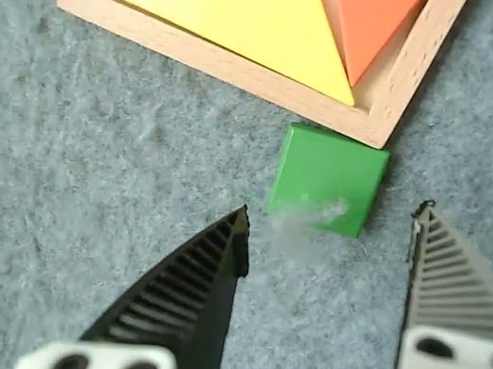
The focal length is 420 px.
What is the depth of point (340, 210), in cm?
15.0
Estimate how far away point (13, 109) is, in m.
0.168
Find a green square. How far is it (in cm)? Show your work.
Position in the image: (327, 179)
Opposite edges: (278, 165), (375, 196)
Apparent size = sqrt((375 - 278)**2 + (196 - 165)**2) = 102 px
Real size ~ 3.5 cm
Depth = focal length * real size / apparent size = 420 * 3.5 / 102 = 14.4 cm
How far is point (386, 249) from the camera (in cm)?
16.3
